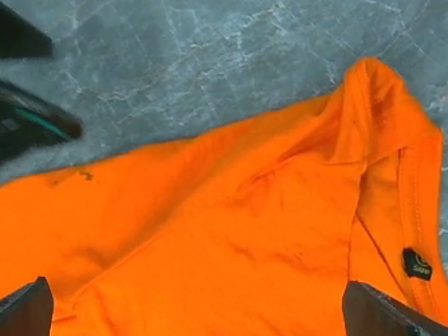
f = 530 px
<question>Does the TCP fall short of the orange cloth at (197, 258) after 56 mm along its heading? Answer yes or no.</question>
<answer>Yes.</answer>
